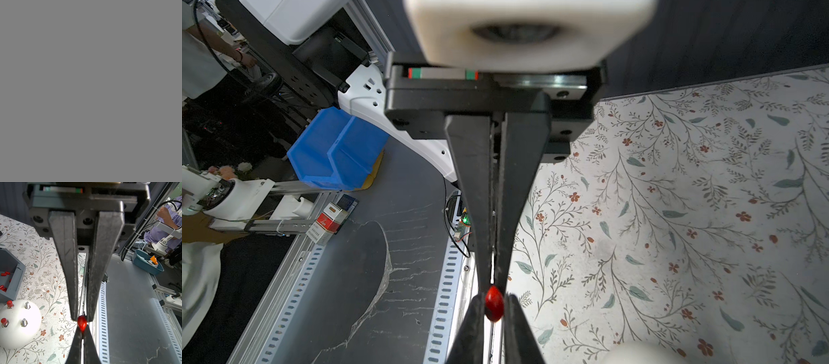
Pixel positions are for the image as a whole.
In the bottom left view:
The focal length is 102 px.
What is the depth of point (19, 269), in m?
0.409
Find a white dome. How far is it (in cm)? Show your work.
Pixel: (16, 323)
Endpoints: (1, 308), (32, 339)
Size in pixels = √((32 − 1)² + (339 − 308)²) = 44 px
Actual size ≈ 11.0 cm
Distance from the camera = focal length × actual size / size in pixels = 102 × 11.0 / 44 = 25.5 cm
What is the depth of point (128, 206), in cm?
7.7
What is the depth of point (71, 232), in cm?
7.1
